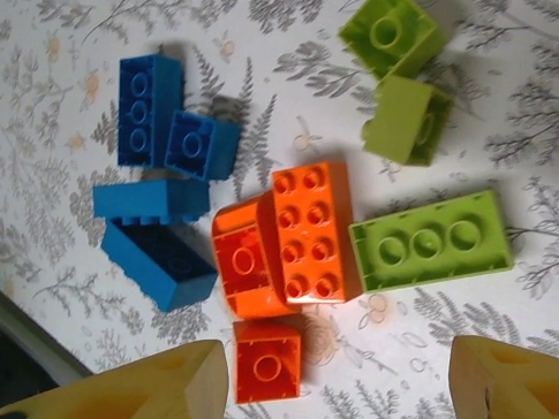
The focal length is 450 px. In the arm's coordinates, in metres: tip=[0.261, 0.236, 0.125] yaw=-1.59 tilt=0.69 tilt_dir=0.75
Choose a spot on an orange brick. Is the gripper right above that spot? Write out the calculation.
Orange brick: pixel (310, 193)
Going straight down, the gripper lands at: (459, 282)
Offset right in the picture ≈ -0.064 m
Offset up in the picture ≈ 0.037 m
Picture right, in the arm's axes = (cos(yaw), sin(yaw)) = (cos(-1.59), sin(-1.59)) = (-0.019, -1.000)
Picture up, in the arm's axes = (-sin(yaw), cos(yaw)) = (1.000, -0.019)
Move = offset right × picture right + offset up × picture up = -0.064 × (-0.019, -1.000) + 0.037 × (1.000, -0.019) = (0.038, 0.063) m
Target = tip + move = (0.261, 0.236) + (0.038, 0.063) = (0.299, 0.299) m
Distance to move = √(0.038² + 0.063²) = 0.074 m
Lined up (within 0.02 m)? 0.074 ≥ 0.02, so no
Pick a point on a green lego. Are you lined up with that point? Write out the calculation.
Green lego: pixel (453, 238)
Going straight down, the gripper lands at: (459, 282)
Offset right in the picture ≈ -0.002 m
Offset up in the picture ≈ 0.017 m
Picture right, in the arm's axes = (cos(yaw), sin(yaw)) = (cos(-1.59), sin(-1.59)) = (-0.019, -1.000)
Picture up, in the arm's axes = (-sin(yaw), cos(yaw)) = (1.000, -0.019)
Move = offset right × picture right + offset up × picture up = -0.002 × (-0.019, -1.000) + 0.017 × (1.000, -0.019) = (0.017, 0.002) m
Target = tip + move = (0.261, 0.236) + (0.017, 0.002) = (0.278, 0.238) m
Distance to move = √(0.017² + 0.002²) = 0.017 m
Lined up (within 0.02 m)? 0.017 < 0.02, so yes
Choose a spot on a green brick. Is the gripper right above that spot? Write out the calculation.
Green brick: pixel (390, 32)
Going straight down, the gripper lands at: (459, 282)
Offset right in the picture ≈ -0.024 m
Offset up in the picture ≈ 0.104 m
Picture right, in the arm's axes = (cos(yaw), sin(yaw)) = (cos(-1.59), sin(-1.59)) = (-0.019, -1.000)
Picture up, in the arm's axes = (-sin(yaw), cos(yaw)) = (1.000, -0.019)
Move = offset right × picture right + offset up × picture up = -0.024 × (-0.019, -1.000) + 0.104 × (1.000, -0.019) = (0.104, 0.022) m
Target = tip + move = (0.261, 0.236) + (0.104, 0.022) = (0.365, 0.258) m
Distance to move = √(0.104² + 0.022²) = 0.106 m
Lined up (within 0.02 m)? 0.106 ≥ 0.02, so no
